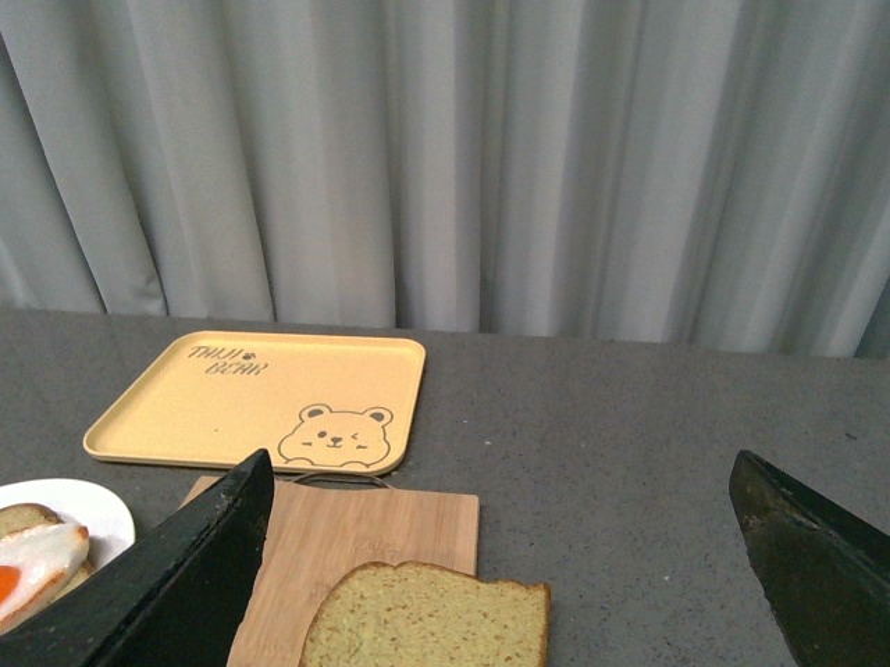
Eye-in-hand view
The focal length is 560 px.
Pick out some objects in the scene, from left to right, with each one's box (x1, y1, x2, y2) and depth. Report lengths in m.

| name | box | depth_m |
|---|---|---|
| white plate | [0, 478, 135, 568] | 0.424 |
| fried egg | [0, 522, 89, 634] | 0.354 |
| gray curtain | [0, 0, 890, 356] | 0.617 |
| bread slice | [0, 503, 95, 602] | 0.387 |
| yellow tray | [83, 332, 426, 475] | 0.595 |
| wooden cutting board | [228, 481, 480, 667] | 0.424 |
| bread slice | [299, 561, 551, 667] | 0.351 |

